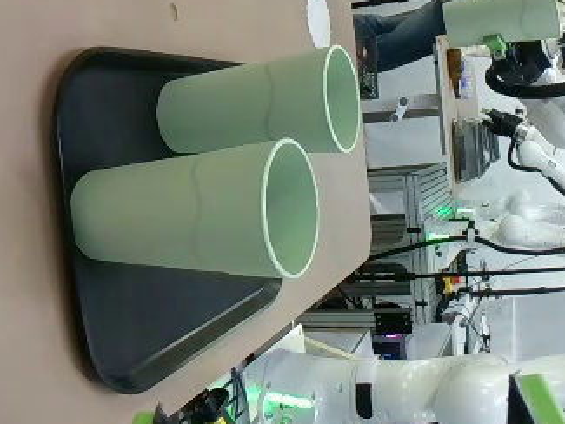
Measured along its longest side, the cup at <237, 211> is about 17 cm.
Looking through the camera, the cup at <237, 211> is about 35 cm away.
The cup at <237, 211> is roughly 7 cm across.
